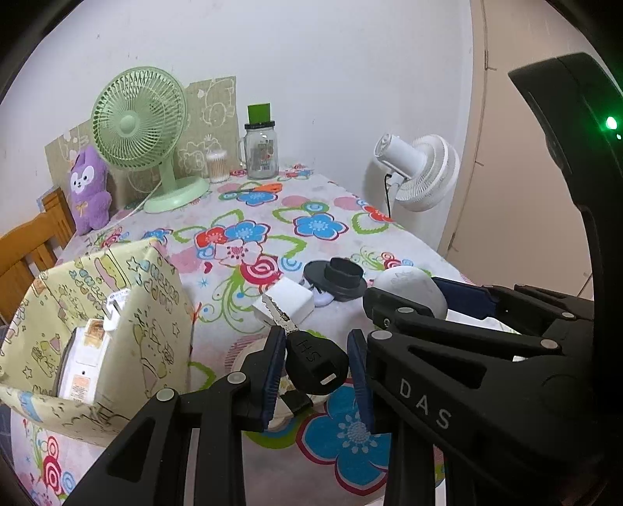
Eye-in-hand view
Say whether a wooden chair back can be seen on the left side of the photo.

Yes, it can.

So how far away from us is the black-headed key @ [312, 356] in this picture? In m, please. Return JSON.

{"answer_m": 0.111}

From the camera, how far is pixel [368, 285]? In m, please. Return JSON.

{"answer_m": 0.266}

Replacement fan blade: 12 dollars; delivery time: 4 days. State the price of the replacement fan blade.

The replacement fan blade costs 12 dollars.

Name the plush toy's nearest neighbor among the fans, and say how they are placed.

The purple plush toy is next to the green fan.

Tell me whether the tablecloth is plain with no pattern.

No, it's patterned.

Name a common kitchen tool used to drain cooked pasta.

A colander.

